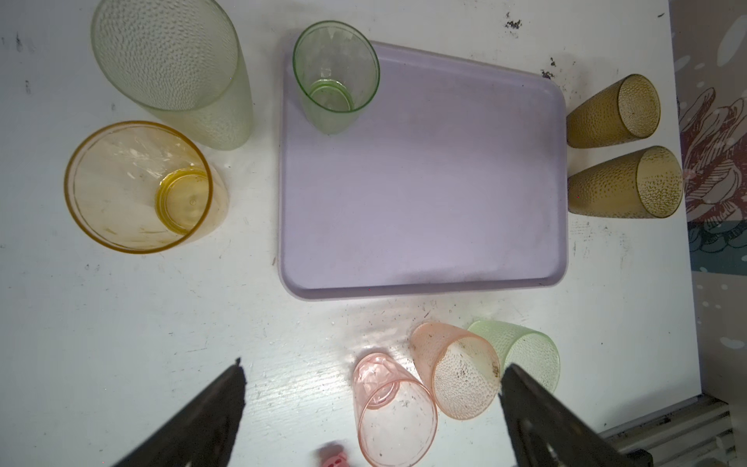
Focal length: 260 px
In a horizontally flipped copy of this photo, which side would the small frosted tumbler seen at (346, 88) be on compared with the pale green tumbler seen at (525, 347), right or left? Right
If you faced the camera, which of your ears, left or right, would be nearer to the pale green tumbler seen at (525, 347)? Left
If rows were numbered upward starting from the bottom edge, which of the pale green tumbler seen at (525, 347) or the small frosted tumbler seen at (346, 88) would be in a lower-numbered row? The pale green tumbler
